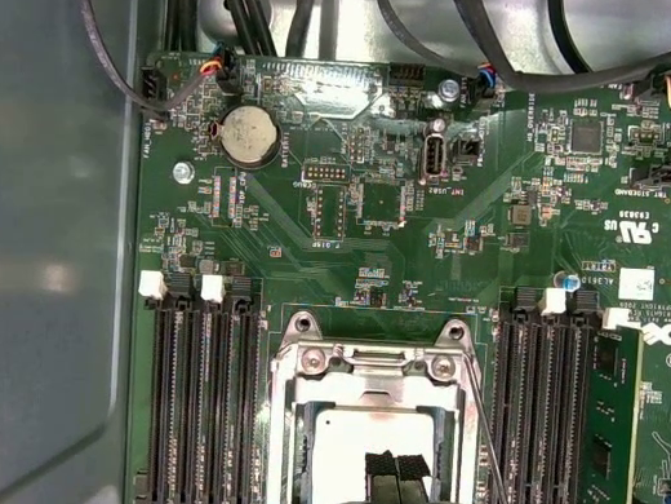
How far from the camera would you say the cpu cover at (373, 375) is?
Answer:
0.178 m from the camera.
Depth of the spot at pixel (151, 268) from the viewer?
Answer:
Estimated at 0.189 m.
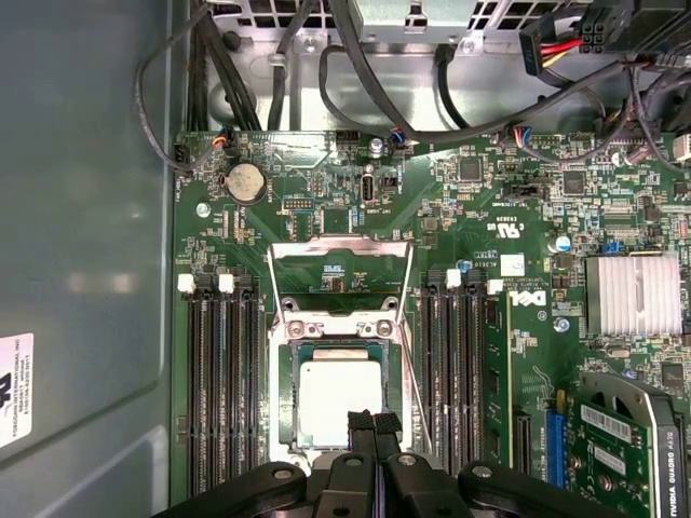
How far from the camera would you say the green circuit board at (486, 216) is?
Answer:
0.234 m from the camera.
Depth of the spot at pixel (199, 250) from the viewer?
Answer:
Estimated at 0.231 m.
